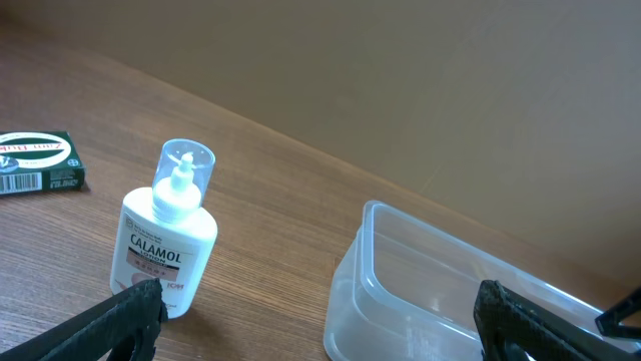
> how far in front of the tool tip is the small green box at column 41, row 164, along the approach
18.3 centimetres
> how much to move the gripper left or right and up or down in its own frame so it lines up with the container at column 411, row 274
10.1 centimetres to the right, 18.4 centimetres down
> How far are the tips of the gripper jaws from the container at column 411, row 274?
29.8 centimetres
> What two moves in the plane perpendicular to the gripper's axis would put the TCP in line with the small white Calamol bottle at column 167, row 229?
9.1 centimetres to the left, 3.9 centimetres down
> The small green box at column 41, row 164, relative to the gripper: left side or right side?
Left
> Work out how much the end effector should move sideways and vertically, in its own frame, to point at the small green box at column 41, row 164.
24.0 centimetres to the left, 3.7 centimetres down
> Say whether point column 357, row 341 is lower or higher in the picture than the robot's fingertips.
Lower
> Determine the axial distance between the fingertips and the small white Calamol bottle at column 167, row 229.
9.0 centimetres
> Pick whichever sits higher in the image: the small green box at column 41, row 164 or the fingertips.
The small green box at column 41, row 164
